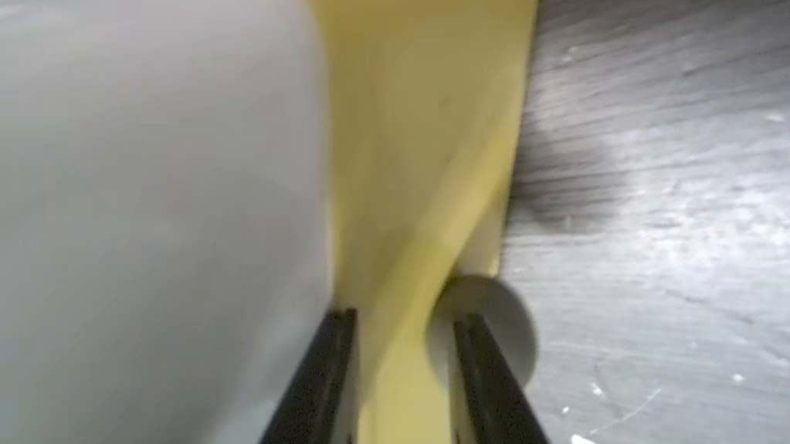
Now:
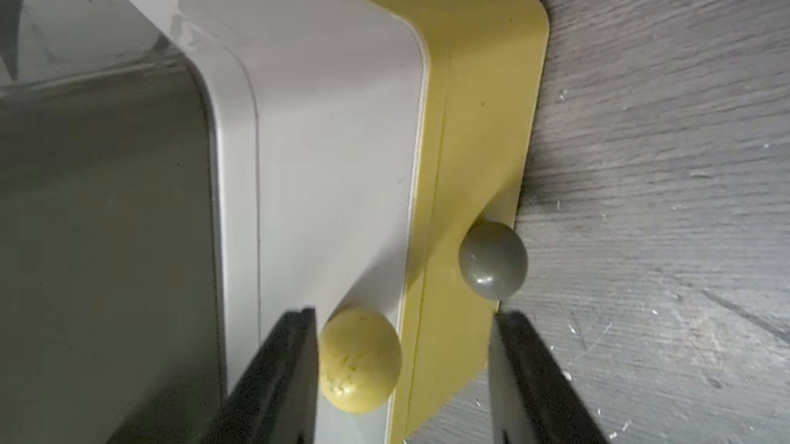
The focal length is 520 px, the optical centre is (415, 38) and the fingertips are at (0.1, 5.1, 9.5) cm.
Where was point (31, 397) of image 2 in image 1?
out of view
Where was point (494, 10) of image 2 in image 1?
out of view
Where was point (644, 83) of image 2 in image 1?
[726, 23]
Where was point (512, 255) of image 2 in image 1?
[510, 328]
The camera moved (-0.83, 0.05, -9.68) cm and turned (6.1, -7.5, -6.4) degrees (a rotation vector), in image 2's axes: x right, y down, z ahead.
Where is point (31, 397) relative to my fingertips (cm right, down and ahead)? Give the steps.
In image 1: out of view, so can't triangulate
Estimated depth ≈ 10.7 cm
Right of the camera ≈ -7.9 cm
Down from the camera ≈ 6.9 cm
From the fingertips = (right, down, depth) - fingertips = (-7.9, 6.9, 10.7) - (0.1, 5.1, 9.5) = (-8.0, 1.8, 1.2) cm
Between the fingers? no
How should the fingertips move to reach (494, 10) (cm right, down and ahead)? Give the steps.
In image 1: out of view, so can't triangulate
Estimated depth ≈ 19.9 cm
Right of the camera = (x - centre x) × depth / focal length = (494 - 415) × 19.9 / 520 = 3.0 cm
Down from the camera = (y - centre y) × depth / focal length = (10 - 38) × 19.9 / 520 = -1.1 cm
From the fingertips = (right, down, depth) - fingertips = (3.0, -1.1, 19.9) - (0.1, 5.1, 9.5) = (2.9, -6.2, 10.4) cm
Between the fingers? no
